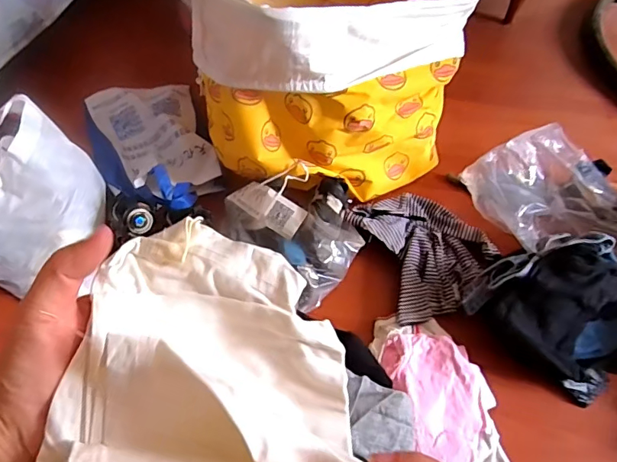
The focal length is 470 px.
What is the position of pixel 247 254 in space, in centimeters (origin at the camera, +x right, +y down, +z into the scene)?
(-3.4, 1.2, 25.9)

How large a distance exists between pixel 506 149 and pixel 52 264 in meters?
1.010

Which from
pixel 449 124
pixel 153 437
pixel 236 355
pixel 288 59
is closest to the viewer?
pixel 153 437

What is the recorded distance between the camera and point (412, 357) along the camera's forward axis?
2.647 feet

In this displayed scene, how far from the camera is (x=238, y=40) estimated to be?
30.24 inches

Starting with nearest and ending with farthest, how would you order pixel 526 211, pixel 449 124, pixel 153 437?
pixel 153 437 < pixel 526 211 < pixel 449 124

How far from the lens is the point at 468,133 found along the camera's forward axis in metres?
1.219

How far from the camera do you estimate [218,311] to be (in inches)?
10.00

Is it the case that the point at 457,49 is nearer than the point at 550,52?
Yes

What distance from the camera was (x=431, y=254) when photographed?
93.5 cm

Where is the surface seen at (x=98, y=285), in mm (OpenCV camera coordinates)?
(-107, 27, 233)

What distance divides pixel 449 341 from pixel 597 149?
74.2cm

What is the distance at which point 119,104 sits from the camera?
1099mm

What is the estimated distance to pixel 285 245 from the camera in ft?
2.812

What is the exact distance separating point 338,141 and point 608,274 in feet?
1.627

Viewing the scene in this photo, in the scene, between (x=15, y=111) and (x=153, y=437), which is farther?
(x=15, y=111)

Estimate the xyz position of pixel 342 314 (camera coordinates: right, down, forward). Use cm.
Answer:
(5.9, 15.1, 88.6)

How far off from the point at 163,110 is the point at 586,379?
95.9cm

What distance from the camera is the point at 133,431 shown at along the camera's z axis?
23.4 centimetres

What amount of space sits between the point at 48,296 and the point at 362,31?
0.727 meters

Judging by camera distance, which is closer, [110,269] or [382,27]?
[110,269]

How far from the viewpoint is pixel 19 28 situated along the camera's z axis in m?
1.101

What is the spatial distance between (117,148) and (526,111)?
110.0 cm
